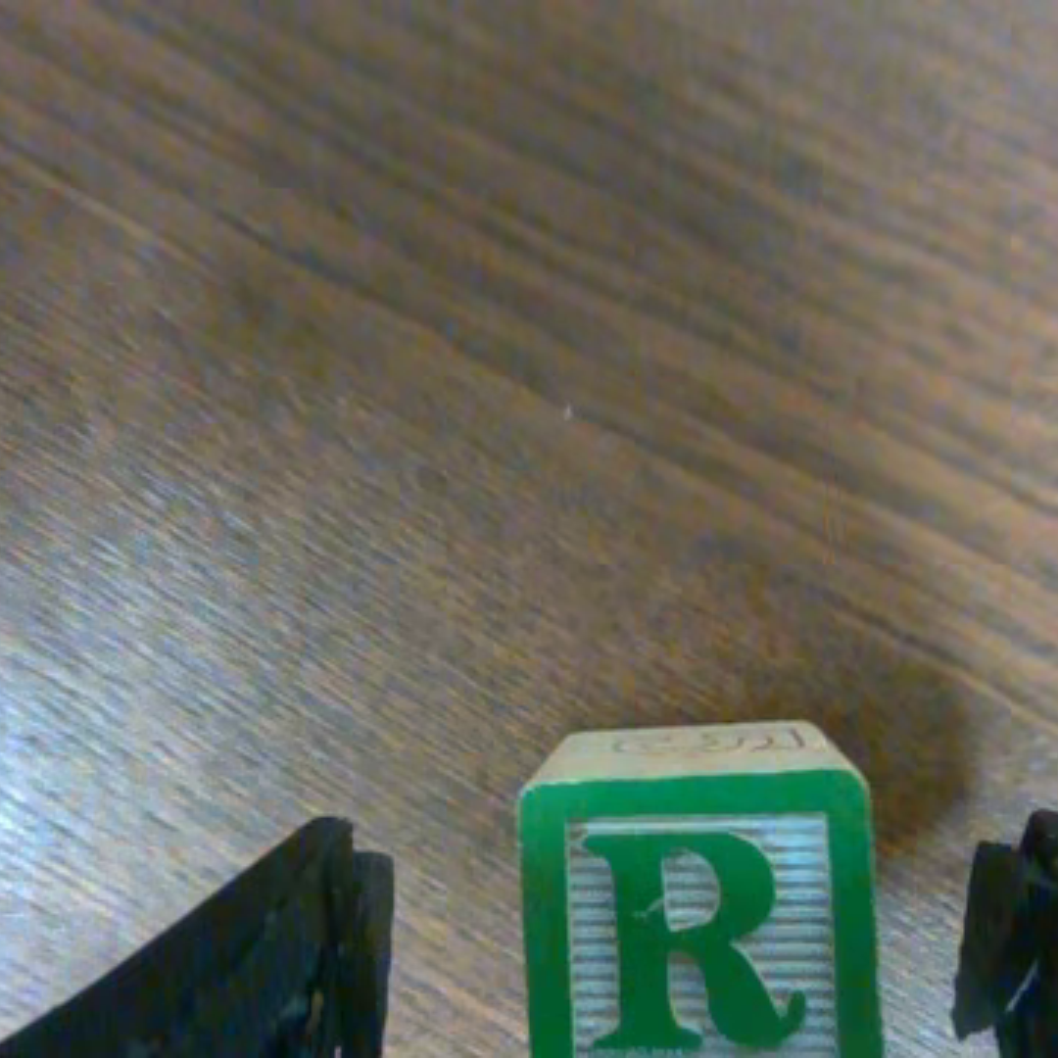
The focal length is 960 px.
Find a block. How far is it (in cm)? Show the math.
Position in the image: (697, 839)
Edges: (525, 902), (875, 886)
Span in the image = sqrt((875 - 525)**2 + (902 - 886)**2) = 350 px
Actual span ~ 3.0 cm
Depth = focal length * actual span / span in the image = 960 * 3.0 / 350 = 8.2 cm
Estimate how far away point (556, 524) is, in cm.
11.5
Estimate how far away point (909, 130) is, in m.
0.116
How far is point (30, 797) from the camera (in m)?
0.116
